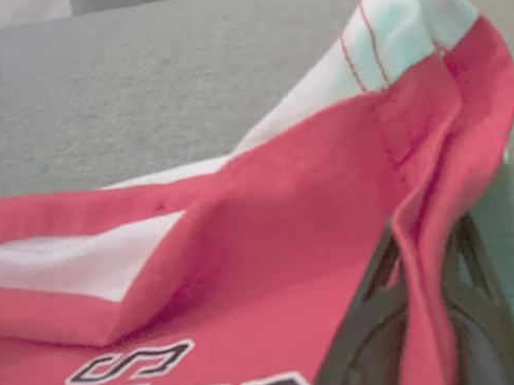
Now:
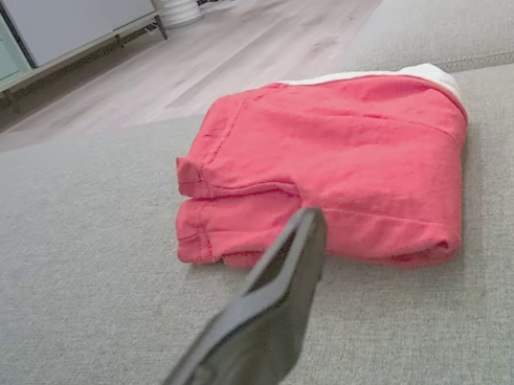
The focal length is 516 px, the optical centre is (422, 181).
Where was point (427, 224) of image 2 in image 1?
out of view
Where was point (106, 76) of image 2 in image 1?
out of view
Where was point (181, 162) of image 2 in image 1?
out of view
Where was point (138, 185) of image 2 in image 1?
out of view
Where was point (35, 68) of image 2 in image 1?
out of view
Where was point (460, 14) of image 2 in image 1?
out of view
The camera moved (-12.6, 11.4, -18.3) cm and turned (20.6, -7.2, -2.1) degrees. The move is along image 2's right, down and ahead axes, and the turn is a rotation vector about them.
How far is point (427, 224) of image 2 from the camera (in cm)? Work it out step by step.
In image 1: out of view, so can't triangulate
Depth by eye ≈ 22.3 cm
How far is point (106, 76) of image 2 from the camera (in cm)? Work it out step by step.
In image 1: out of view, so can't triangulate
Depth by eye ≈ 241.9 cm
